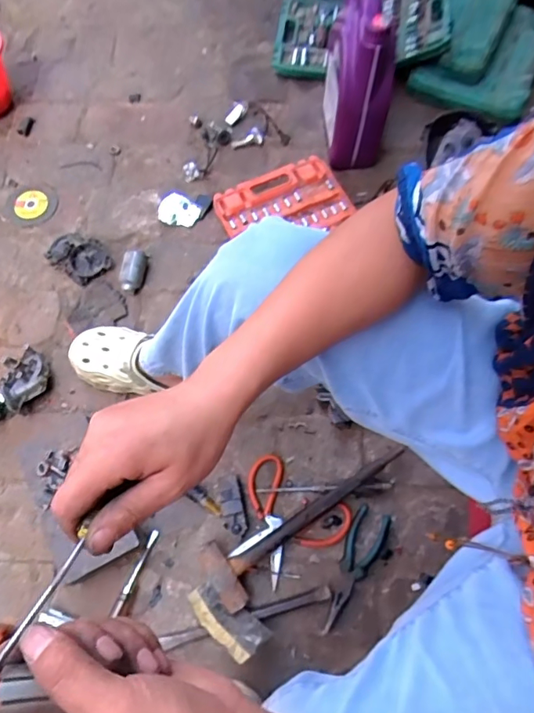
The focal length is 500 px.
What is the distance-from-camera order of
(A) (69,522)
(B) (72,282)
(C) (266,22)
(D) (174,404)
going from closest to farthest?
1. (A) (69,522)
2. (D) (174,404)
3. (B) (72,282)
4. (C) (266,22)

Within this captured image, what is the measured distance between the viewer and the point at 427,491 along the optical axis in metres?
0.804

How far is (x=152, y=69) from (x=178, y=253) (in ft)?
1.522

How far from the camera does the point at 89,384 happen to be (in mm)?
863

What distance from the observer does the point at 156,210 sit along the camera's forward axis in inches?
38.44

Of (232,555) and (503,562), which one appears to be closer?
(503,562)

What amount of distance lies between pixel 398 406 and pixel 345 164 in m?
0.675

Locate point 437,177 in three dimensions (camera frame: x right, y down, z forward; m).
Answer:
(0.120, -0.126, 0.351)

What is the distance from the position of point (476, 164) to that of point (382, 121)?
683mm

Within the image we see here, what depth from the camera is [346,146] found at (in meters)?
0.958

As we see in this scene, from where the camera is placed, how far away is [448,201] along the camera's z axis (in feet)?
1.106

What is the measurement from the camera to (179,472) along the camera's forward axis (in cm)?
30.2

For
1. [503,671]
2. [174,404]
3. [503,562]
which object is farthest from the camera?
[503,562]

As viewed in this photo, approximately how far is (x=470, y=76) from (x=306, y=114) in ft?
1.085

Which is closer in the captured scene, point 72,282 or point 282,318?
point 282,318

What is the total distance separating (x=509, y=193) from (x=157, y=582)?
71.3 centimetres

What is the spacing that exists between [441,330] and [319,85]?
78.6 cm

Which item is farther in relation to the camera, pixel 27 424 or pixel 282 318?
pixel 27 424

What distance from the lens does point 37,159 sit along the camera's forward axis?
996 millimetres

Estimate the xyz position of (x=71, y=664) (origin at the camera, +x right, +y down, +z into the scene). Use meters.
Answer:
(-0.088, 0.139, 0.225)

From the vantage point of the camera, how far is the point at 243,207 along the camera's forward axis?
3.148 ft

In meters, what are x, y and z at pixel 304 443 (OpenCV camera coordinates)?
(0.063, 0.146, 0.839)

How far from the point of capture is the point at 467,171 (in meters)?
0.322
